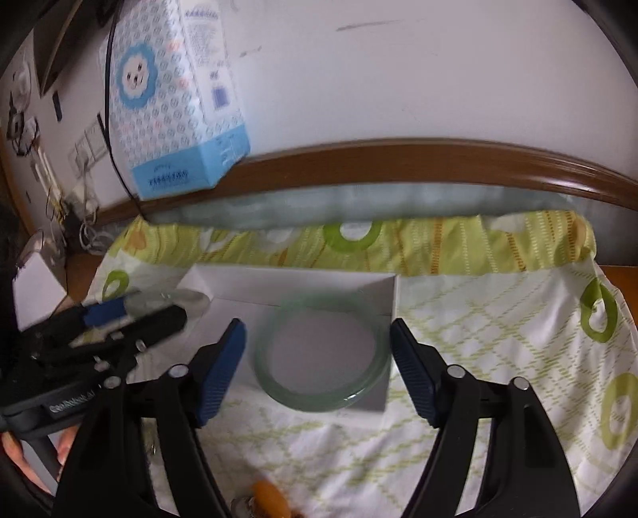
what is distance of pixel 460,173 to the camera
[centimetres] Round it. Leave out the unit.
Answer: 19
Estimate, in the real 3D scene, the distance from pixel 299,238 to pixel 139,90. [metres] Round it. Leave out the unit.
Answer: 0.26
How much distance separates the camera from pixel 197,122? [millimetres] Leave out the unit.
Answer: 185
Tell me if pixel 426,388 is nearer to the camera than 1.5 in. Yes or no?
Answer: no
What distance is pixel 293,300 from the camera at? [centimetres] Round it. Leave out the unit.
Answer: 20
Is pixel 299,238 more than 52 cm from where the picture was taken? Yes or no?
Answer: no
